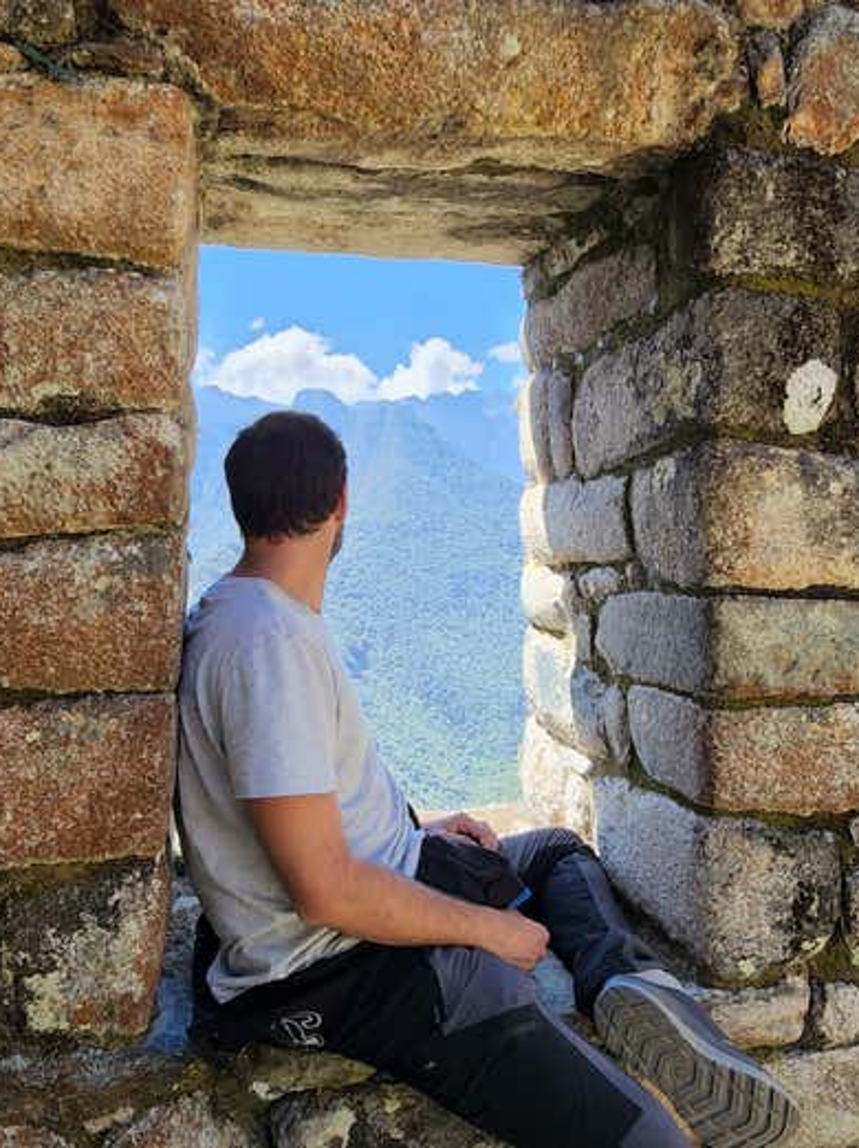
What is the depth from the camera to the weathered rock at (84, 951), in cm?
153.8
